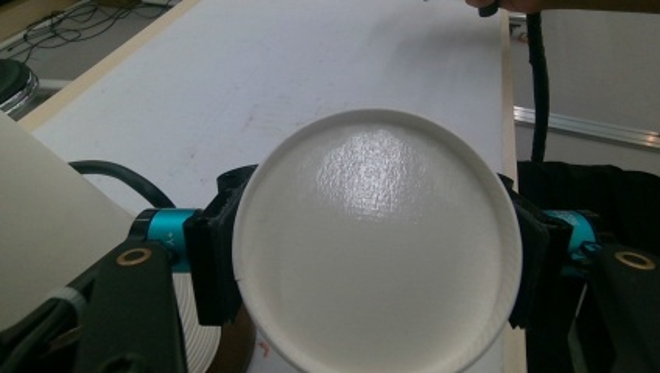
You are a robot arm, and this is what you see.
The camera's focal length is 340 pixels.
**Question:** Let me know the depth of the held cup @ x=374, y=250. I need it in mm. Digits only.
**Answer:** 76

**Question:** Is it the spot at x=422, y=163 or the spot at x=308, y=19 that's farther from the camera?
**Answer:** spot at x=308, y=19

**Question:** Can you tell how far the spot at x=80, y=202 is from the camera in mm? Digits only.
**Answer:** 117

